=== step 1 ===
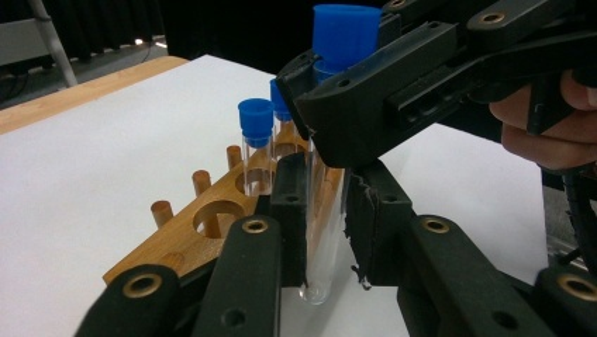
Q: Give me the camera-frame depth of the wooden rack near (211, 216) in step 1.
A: From where the picture was taken, the wooden rack near (211, 216) in step 1 is about 14.8 cm away.
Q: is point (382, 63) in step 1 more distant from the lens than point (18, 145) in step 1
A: no
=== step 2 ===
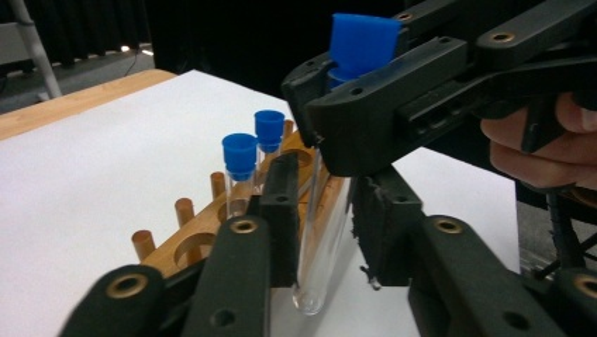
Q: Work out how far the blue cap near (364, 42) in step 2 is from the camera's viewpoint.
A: The blue cap near (364, 42) in step 2 sits 7.5 cm from the camera.
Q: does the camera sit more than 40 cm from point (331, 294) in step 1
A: no
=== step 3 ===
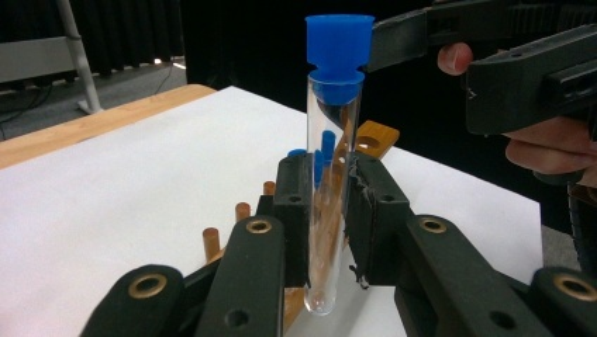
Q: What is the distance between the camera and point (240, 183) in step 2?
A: The camera is separated from point (240, 183) in step 2 by 15.0 cm.
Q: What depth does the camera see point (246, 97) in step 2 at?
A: From the lens, point (246, 97) in step 2 is about 46.0 cm away.
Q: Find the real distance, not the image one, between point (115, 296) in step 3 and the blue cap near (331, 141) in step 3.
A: As the crow flies, point (115, 296) in step 3 to the blue cap near (331, 141) in step 3 is 5.4 cm.
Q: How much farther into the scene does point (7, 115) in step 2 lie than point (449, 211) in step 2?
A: Taking point (449, 211) in step 2 as the reference, point (7, 115) in step 2 is farther away by 8.1 cm.
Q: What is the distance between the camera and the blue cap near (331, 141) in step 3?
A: The camera sees the blue cap near (331, 141) in step 3 at a depth of 7.2 cm.
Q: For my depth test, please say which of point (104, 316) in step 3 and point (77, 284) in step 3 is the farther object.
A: Between point (104, 316) in step 3 and point (77, 284) in step 3, the more distant from the lens is point (77, 284) in step 3.
